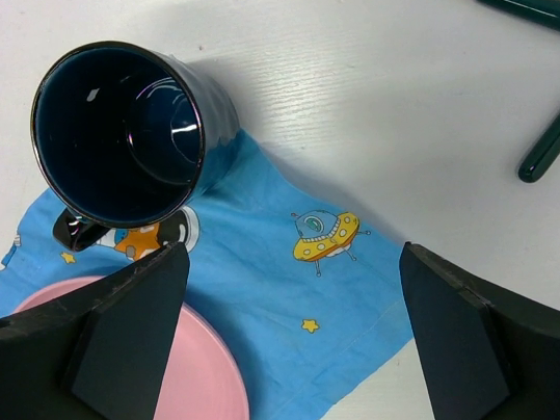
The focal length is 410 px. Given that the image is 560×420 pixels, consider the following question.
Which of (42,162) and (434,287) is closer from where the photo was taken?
(434,287)

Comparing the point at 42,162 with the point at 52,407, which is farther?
the point at 42,162

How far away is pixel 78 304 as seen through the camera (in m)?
0.091

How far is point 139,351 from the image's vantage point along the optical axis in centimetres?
10.8

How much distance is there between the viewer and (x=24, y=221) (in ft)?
1.013

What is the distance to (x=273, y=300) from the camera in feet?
0.965

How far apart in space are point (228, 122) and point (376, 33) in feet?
0.352

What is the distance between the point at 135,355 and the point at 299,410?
24.3 cm

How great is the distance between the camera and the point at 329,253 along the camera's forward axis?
280 millimetres

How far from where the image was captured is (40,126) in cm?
20.0

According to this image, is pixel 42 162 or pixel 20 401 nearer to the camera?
pixel 20 401

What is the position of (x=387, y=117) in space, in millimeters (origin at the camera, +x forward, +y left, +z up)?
(257, -68, 59)

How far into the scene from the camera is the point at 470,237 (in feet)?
0.873

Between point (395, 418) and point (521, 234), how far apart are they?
0.162m

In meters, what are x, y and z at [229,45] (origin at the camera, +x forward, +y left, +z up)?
(0.261, 0.033, 0.106)

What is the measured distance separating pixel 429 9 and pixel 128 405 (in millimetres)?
252

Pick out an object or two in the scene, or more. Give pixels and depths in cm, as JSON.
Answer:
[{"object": "green handle", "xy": [544, 10], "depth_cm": 22.2}, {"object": "mat", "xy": [305, 280], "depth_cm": 28.8}, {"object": "dark blue mug", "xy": [129, 135], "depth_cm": 27.4}]

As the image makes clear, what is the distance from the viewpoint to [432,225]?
0.268 metres
